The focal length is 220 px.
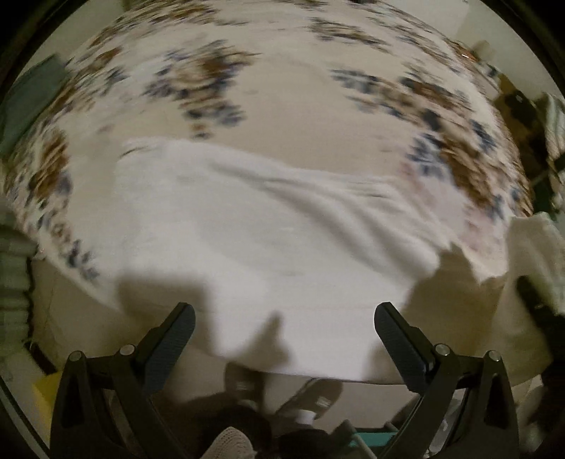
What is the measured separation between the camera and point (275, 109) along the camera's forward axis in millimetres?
251

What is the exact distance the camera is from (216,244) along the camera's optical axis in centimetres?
22.2

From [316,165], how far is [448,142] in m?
0.257

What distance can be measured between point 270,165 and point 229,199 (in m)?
0.060

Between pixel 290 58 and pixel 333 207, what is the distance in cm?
28.6

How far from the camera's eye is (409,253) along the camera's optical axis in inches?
9.79

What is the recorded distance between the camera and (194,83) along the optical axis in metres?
0.252

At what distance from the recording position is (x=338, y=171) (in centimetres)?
24.1

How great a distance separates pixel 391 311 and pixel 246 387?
0.664 m

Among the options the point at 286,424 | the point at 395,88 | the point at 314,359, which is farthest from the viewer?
the point at 286,424

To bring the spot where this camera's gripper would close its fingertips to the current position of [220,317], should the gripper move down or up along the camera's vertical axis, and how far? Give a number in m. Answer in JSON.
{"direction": "down", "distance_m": 0.052}

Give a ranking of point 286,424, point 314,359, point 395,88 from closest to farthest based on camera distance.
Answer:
point 314,359
point 395,88
point 286,424

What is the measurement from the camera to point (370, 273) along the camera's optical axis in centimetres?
25.0

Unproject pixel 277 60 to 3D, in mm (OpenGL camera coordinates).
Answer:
(-11, 305, -274)

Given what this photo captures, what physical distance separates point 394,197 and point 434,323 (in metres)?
0.182

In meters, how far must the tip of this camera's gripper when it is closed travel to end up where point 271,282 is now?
0.109

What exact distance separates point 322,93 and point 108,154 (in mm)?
348

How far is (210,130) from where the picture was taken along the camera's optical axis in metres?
0.245

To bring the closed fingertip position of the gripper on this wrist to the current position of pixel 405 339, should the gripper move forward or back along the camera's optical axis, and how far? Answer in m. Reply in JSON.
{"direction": "back", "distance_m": 0.061}

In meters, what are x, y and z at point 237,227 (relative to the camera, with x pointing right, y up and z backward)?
(-0.049, 0.012, -0.227)

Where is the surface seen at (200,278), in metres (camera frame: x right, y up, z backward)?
(-0.089, -0.042, -0.215)

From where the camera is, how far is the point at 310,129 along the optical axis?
0.251m

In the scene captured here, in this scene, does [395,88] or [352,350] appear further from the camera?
[395,88]

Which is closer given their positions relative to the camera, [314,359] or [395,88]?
[314,359]

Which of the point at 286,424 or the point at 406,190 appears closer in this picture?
the point at 406,190

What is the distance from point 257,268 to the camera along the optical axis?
0.768 ft

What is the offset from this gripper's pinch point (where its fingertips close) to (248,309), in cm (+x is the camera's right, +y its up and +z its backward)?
(-3.9, -4.3, -9.8)
